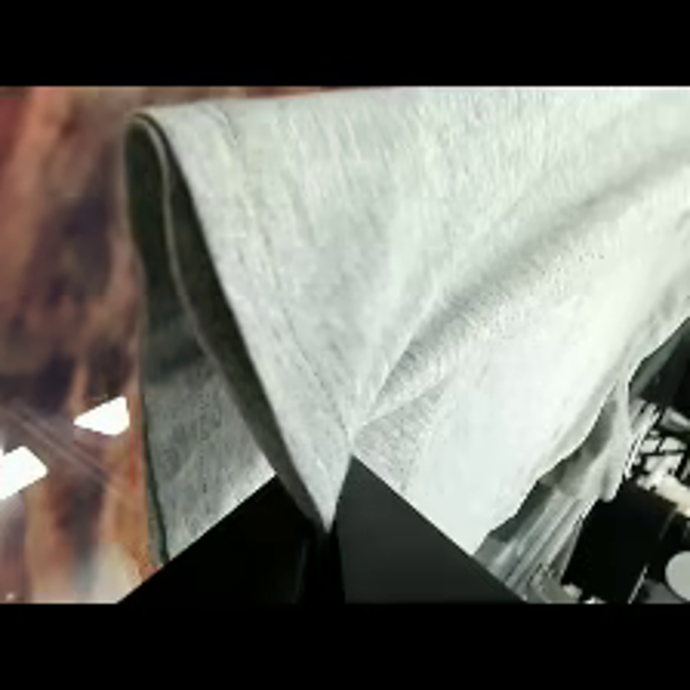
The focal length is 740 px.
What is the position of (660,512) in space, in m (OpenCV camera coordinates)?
(0.352, 0.162, 0.767)

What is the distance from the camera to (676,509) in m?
0.78

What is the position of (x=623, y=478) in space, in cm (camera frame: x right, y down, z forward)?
(33.1, 13.4, 80.9)

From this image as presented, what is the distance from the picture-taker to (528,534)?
2.060 ft

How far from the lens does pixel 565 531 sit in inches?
28.39

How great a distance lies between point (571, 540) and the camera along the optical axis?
2.581ft

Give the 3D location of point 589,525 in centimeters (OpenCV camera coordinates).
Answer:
(28.8, 18.1, 79.4)

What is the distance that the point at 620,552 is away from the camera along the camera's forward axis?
778mm

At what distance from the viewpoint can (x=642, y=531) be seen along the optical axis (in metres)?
0.77

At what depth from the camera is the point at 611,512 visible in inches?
30.78

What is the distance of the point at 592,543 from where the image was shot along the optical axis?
2.609 feet

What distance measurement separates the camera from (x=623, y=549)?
77.5 centimetres
